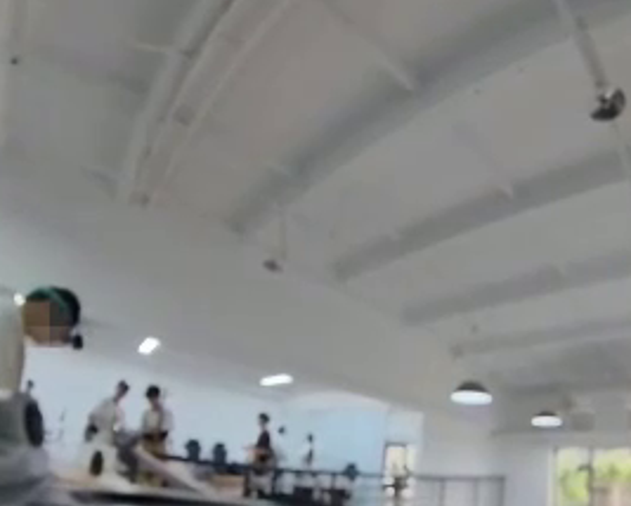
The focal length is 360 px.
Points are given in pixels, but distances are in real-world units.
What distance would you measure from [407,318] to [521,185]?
8.868 feet

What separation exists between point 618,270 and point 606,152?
4.901ft

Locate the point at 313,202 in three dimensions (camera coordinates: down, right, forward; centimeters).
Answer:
(-50.3, -2.9, 376.3)

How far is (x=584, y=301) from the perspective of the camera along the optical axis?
11.427ft

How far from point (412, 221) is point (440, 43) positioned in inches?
73.73

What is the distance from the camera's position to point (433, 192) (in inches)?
129.64

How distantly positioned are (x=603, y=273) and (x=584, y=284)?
0.25 meters

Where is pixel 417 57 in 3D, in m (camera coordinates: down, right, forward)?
(-1.298, 0.570, 2.278)

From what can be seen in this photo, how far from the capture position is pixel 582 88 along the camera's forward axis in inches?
77.99

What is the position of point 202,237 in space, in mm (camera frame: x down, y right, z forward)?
(-194, -1262, 4263)

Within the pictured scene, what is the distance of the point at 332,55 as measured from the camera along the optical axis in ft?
7.95

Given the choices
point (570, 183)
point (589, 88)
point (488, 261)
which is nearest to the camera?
point (589, 88)

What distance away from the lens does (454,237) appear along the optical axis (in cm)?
355.5

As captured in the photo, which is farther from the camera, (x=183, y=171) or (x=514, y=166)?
(x=183, y=171)

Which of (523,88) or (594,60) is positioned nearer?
(594,60)

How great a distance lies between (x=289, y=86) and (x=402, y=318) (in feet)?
11.44

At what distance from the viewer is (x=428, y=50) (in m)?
2.21

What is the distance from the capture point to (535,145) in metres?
2.50

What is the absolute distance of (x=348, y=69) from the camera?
248.3 centimetres

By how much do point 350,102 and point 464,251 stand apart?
198.8 centimetres

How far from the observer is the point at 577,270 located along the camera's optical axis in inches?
129.26

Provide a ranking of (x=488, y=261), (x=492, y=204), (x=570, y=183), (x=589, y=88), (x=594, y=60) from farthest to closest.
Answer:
(x=488, y=261) > (x=492, y=204) > (x=570, y=183) > (x=589, y=88) > (x=594, y=60)

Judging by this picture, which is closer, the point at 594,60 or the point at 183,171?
the point at 594,60
